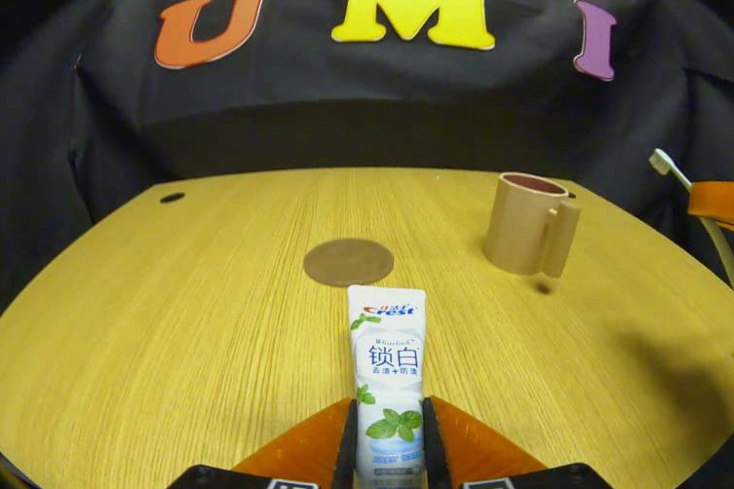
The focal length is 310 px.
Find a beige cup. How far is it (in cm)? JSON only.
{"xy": [521, 224], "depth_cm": 29.0}
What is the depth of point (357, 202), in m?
0.458
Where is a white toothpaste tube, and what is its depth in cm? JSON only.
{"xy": [386, 360], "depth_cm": 13.0}
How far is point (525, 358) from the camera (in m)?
0.219
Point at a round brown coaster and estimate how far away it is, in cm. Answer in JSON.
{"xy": [349, 261], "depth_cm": 31.6}
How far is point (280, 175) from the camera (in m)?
0.569
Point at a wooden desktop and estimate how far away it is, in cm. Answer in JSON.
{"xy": [163, 330], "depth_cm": 20.6}
